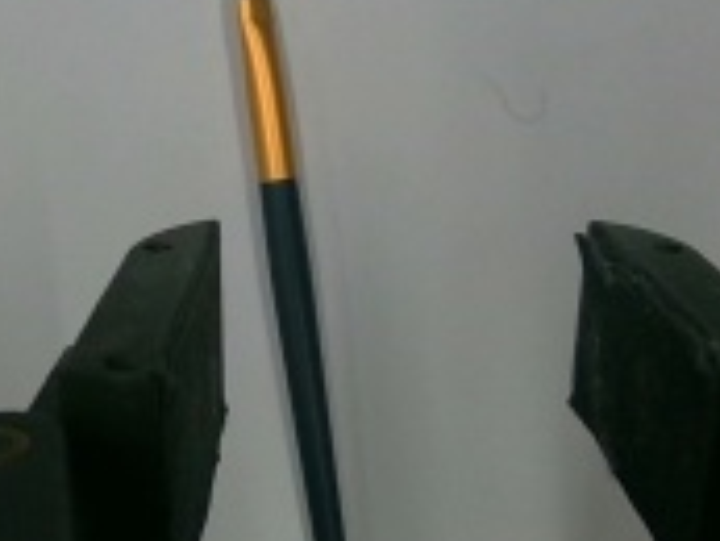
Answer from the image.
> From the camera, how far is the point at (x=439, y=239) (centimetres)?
I'd estimate 18.2 centimetres.
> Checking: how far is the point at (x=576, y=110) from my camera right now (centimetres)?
It's about 18.3 centimetres away.
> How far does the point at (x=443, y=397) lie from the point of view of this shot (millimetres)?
Its depth is about 186 millimetres.
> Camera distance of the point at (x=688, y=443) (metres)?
Around 0.077 metres.
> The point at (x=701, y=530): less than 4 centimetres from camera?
Nope
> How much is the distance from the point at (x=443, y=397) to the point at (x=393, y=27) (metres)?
They're about 0.075 metres apart.
